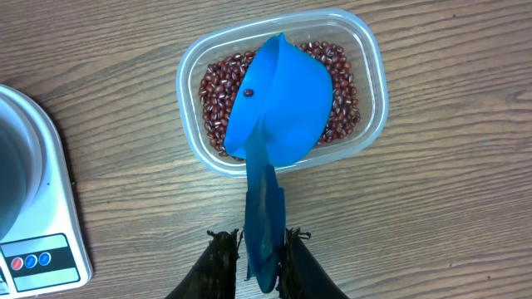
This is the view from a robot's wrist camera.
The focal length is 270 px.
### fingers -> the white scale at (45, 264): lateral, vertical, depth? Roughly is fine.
Left: 22 centimeters, down: 15 centimeters and forward: 12 centimeters.

